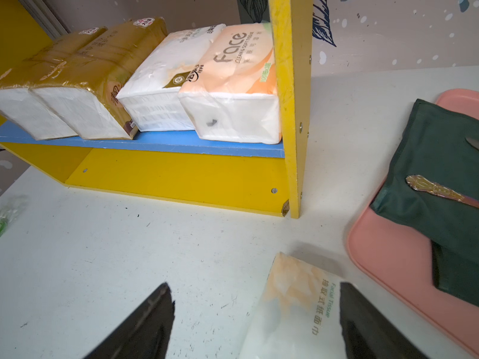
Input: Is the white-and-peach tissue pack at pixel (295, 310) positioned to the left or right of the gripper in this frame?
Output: Right.
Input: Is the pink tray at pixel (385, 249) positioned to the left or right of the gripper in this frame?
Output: Right.
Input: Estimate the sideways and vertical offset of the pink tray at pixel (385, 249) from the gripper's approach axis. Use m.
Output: Right 0.166 m / down 0.102 m.
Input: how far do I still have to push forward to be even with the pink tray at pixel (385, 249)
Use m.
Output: 0.130 m.
